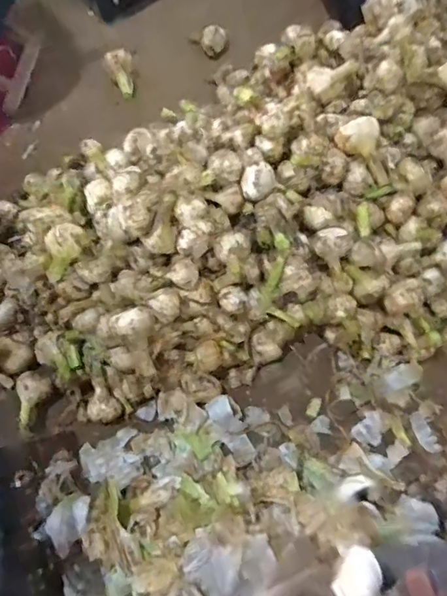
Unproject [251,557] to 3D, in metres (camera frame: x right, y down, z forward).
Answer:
(0.033, 0.300, 0.524)

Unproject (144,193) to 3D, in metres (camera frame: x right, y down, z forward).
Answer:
(-0.114, -0.150, 0.653)

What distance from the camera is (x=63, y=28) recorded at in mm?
1055

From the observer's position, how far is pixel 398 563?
0.571 m

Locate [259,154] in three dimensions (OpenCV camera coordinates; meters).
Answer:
(0.053, -0.212, 0.670)

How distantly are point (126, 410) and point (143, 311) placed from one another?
187 millimetres

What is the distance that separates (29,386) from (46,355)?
0.172ft

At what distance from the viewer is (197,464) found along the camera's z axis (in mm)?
638

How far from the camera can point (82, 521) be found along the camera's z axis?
56.7 cm

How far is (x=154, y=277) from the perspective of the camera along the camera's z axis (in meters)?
0.658

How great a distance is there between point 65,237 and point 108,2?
75.7 centimetres

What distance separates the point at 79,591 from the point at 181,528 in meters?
0.145

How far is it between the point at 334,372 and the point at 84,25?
3.226 feet

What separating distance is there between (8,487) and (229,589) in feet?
1.054

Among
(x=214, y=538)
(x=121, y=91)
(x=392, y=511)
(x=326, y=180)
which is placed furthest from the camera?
(x=121, y=91)

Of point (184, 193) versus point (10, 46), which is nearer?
point (184, 193)

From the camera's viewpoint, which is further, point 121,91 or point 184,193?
point 121,91

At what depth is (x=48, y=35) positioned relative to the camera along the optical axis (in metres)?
1.039

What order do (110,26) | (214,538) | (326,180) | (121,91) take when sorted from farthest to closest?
(110,26)
(121,91)
(326,180)
(214,538)

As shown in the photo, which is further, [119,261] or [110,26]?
[110,26]

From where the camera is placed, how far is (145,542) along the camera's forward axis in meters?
0.561

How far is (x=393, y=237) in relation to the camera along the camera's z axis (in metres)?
0.698

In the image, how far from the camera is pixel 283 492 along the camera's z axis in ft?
1.959
